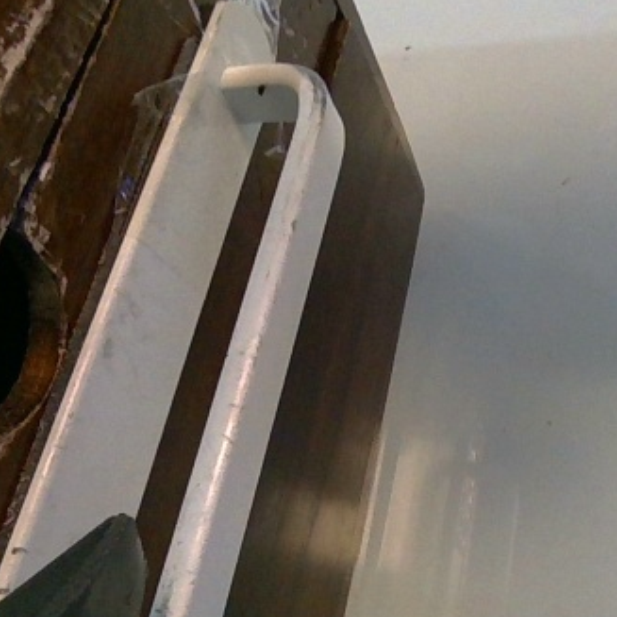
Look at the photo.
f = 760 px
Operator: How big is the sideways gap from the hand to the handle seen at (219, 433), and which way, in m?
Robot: 0.036 left
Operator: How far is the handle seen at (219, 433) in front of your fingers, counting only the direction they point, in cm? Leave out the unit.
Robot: 4.0
